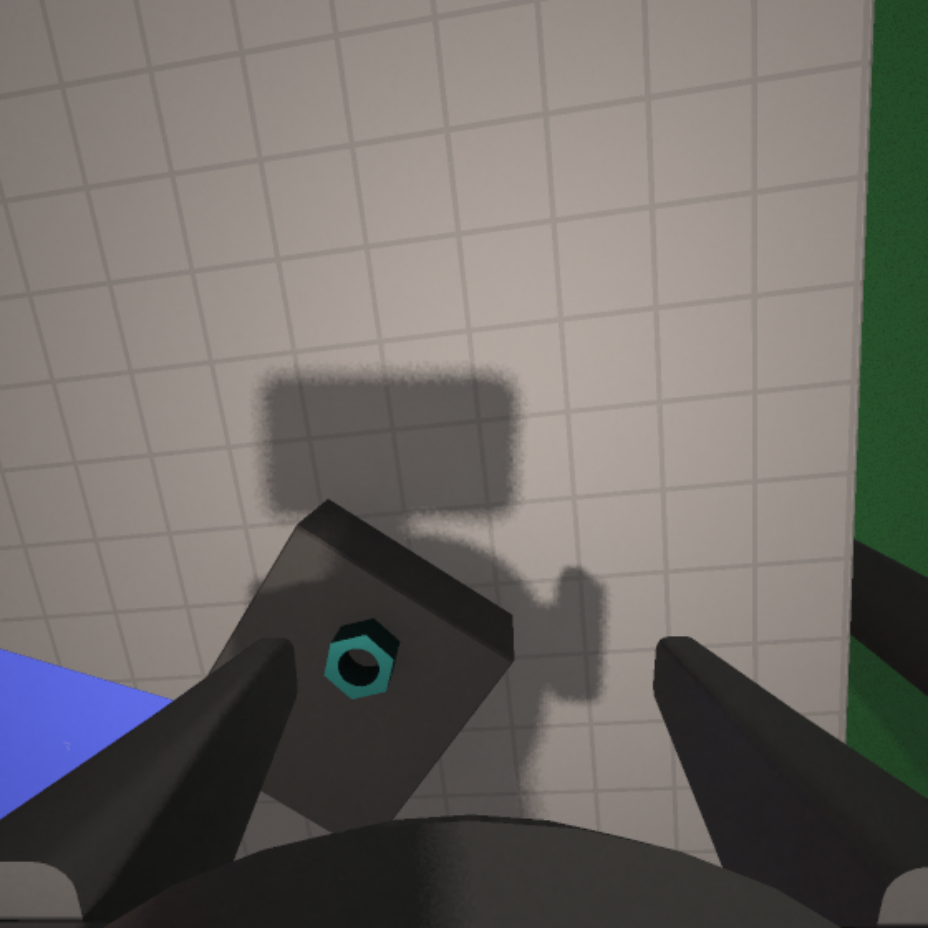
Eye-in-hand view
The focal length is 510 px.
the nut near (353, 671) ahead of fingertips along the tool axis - 5 centimeters
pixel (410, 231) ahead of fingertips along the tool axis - 9 centimeters
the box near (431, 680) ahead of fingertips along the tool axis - 6 centimeters
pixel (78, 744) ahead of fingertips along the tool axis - 9 centimeters
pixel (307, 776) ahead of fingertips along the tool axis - 6 centimeters
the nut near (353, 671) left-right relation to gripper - Left
